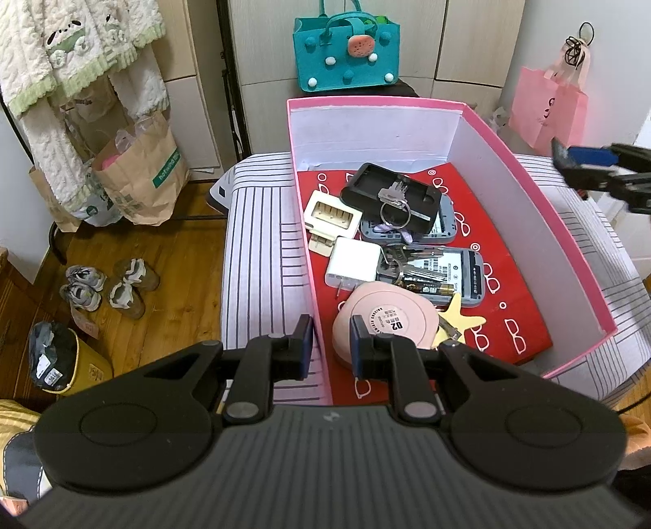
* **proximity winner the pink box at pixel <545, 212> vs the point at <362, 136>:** The pink box at pixel <545, 212>.
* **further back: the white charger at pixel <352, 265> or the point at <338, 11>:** The point at <338, 11>.
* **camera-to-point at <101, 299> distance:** 96.6 centimeters.
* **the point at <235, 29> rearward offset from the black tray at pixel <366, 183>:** 43.8 centimeters.
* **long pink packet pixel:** Not in the image.
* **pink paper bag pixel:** <545, 110>
